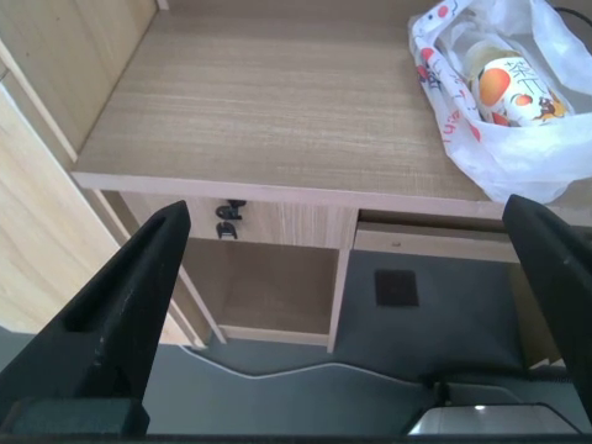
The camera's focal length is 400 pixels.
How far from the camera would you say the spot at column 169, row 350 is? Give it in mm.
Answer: 1051 mm.
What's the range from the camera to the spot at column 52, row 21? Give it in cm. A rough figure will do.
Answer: 41 cm.
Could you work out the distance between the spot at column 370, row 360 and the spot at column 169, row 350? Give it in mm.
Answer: 507 mm.
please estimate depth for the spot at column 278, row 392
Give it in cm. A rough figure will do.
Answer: 98 cm.
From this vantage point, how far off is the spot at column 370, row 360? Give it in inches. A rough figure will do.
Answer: 40 in.
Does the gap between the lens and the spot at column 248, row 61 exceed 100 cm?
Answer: No.
